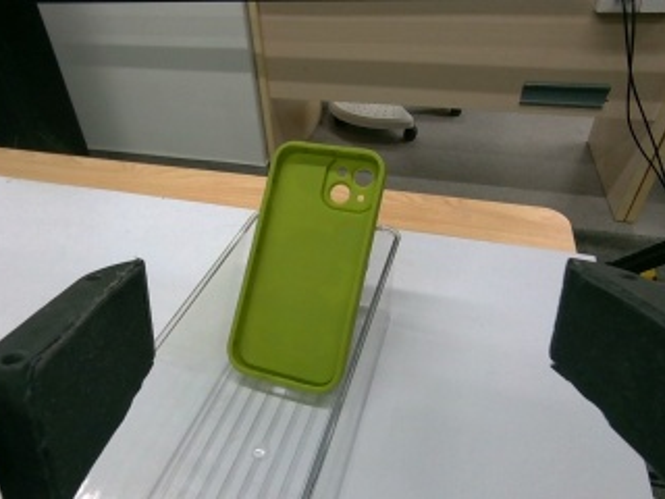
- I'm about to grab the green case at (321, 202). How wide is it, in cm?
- roughly 7.6 cm
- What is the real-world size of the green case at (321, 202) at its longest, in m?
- About 0.156 m.
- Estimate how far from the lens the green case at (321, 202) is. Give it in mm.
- Close to 299 mm.
